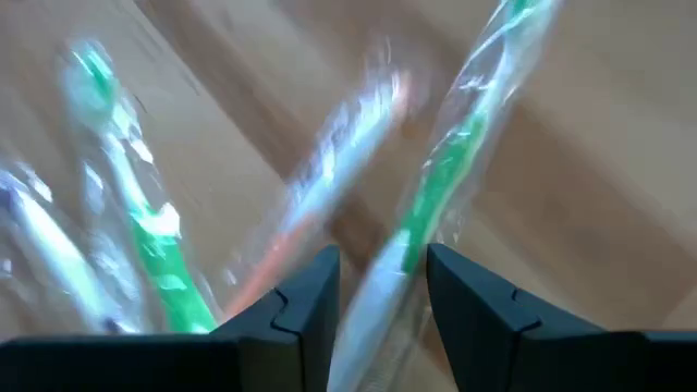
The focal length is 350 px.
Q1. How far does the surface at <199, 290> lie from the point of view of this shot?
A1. ~0.115 meters

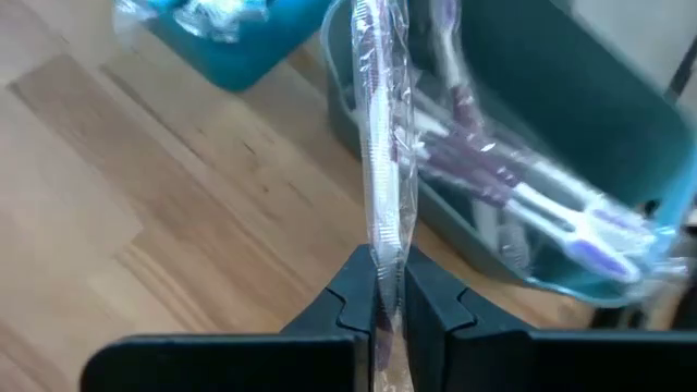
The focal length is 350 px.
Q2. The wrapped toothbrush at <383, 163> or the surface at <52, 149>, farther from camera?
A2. the surface at <52, 149>

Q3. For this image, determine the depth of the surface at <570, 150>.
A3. ~0.262 meters

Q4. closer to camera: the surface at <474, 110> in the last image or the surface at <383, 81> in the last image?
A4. the surface at <383, 81> in the last image

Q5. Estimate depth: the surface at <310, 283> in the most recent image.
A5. ~0.205 meters

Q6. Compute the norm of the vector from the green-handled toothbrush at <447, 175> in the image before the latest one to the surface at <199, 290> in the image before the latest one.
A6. ~0.090 meters

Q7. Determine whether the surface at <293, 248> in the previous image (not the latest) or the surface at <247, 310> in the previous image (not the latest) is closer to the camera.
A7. the surface at <247, 310> in the previous image (not the latest)

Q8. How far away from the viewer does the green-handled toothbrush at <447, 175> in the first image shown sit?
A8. ~0.119 meters

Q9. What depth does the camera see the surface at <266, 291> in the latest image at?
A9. ~0.198 meters

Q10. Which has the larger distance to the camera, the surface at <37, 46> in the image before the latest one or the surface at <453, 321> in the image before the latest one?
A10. the surface at <37, 46> in the image before the latest one

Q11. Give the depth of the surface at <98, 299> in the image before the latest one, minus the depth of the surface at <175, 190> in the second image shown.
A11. -0.088 meters

